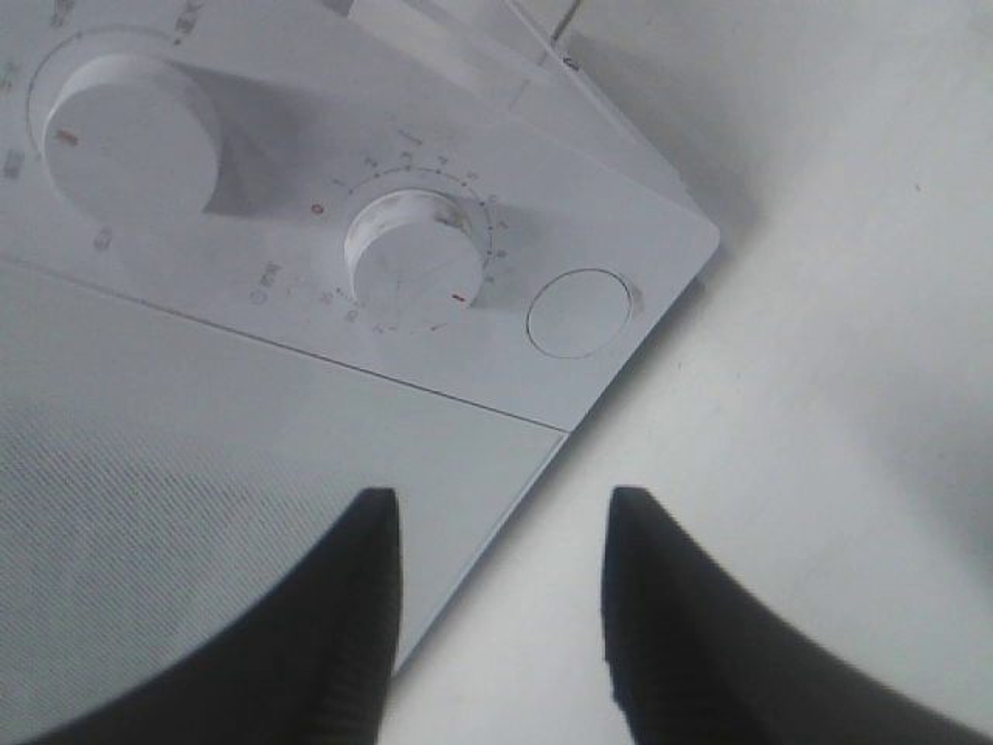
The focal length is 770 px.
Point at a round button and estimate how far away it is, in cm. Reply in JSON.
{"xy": [581, 309], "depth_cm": 25.2}
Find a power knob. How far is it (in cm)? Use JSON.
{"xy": [411, 255], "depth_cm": 20.7}
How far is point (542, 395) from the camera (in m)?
0.27
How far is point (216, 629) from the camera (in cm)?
30.4
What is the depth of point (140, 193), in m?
0.18
